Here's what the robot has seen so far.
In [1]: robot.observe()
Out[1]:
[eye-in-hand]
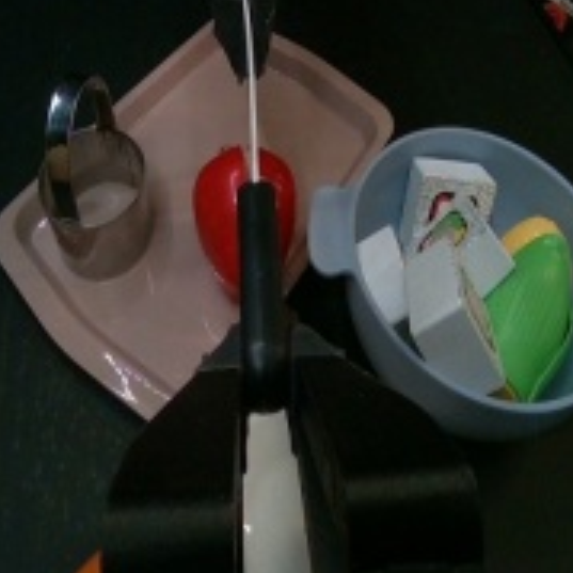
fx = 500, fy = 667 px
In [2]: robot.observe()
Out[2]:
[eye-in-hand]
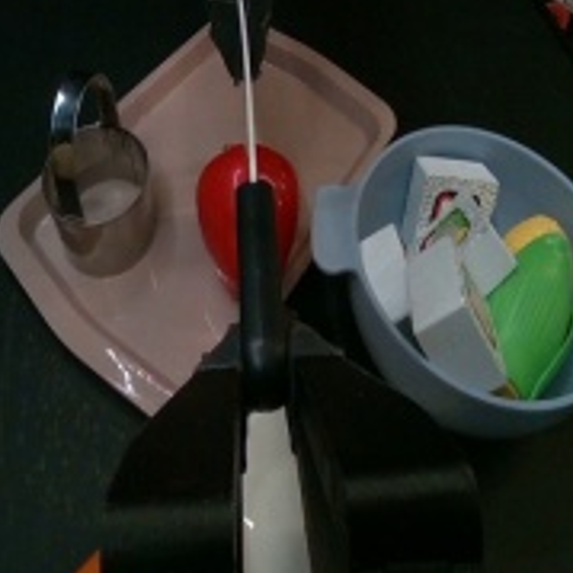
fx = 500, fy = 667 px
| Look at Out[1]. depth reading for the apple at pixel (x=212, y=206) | 9 inches |
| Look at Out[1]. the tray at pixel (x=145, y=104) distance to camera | 13 inches |
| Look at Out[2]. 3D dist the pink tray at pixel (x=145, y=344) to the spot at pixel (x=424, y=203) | 6 inches |
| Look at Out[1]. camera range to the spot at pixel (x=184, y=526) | 3 inches |
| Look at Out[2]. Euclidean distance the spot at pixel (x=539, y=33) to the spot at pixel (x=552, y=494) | 12 inches |
